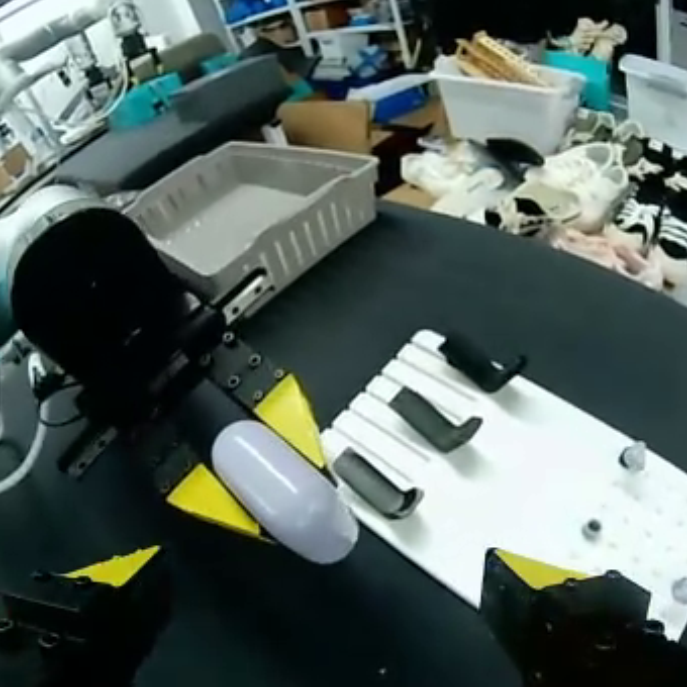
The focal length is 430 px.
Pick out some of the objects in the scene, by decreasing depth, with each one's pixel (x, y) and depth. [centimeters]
cardboard box: [320, 124], 136.8 cm
white plastic bin: [477, 110], 94.8 cm
black sneaker: [635, 227], 63.6 cm
gray plastic crate: [233, 211], 61.1 cm
black curved handle: [489, 376], 29.2 cm
black curved handle: [413, 407], 28.8 cm
black curved handle: [354, 469], 27.3 cm

